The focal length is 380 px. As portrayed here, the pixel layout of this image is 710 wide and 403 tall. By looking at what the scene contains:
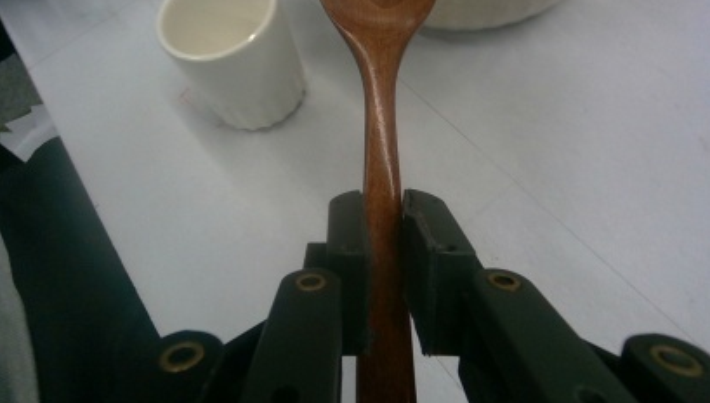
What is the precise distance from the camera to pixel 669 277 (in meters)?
0.179

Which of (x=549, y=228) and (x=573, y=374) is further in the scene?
(x=549, y=228)

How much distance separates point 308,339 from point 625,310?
0.182 meters

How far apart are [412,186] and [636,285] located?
4.61 inches

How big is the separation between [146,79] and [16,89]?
113.0cm

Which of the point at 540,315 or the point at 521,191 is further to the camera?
the point at 521,191

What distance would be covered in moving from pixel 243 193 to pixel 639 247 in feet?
0.695

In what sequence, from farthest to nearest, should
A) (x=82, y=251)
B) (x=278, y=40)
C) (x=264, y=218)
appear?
(x=82, y=251) → (x=264, y=218) → (x=278, y=40)

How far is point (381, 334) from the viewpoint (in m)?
0.085

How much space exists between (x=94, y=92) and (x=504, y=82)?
282mm

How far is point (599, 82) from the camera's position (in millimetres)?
219

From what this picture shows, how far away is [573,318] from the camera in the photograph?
178 mm

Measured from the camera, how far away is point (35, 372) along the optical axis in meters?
0.267

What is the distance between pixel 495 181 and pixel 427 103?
2.47 inches

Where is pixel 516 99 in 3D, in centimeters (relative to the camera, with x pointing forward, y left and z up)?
(22.2, -9.5, 6.0)

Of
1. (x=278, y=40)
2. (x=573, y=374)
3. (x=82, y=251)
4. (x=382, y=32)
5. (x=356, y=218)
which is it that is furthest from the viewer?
(x=82, y=251)

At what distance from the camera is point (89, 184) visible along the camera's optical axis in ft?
0.792

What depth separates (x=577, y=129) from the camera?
0.693 ft

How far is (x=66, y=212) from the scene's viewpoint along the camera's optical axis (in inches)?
12.68

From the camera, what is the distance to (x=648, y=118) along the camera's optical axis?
208mm

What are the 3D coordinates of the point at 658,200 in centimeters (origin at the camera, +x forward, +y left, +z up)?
(19.2, -15.4, 0.0)

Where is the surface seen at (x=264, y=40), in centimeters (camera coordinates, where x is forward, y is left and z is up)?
(18.1, 4.4, 7.8)

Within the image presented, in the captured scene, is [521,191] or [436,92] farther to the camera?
[436,92]
